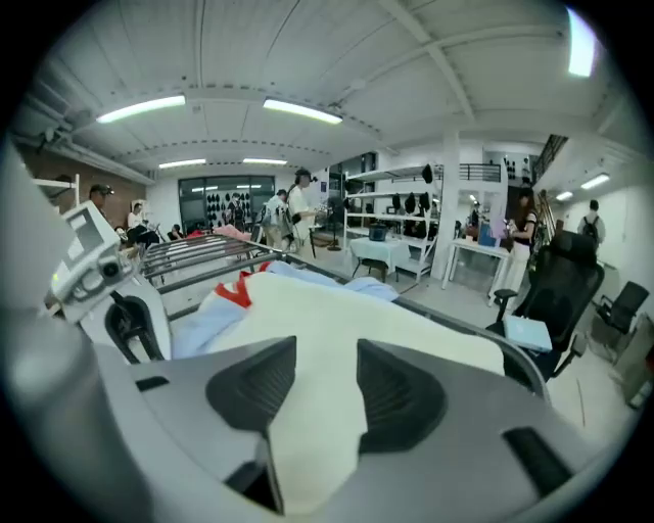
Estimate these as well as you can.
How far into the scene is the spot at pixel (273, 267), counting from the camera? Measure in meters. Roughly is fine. 0.3 m.
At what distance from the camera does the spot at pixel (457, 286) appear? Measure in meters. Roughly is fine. 2.1 m.
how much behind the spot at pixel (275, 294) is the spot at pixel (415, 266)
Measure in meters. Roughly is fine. 2.2 m.
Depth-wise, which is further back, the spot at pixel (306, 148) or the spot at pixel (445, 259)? The spot at pixel (306, 148).
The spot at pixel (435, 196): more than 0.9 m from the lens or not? Yes.
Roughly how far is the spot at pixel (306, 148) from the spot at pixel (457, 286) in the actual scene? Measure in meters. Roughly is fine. 4.9 m.
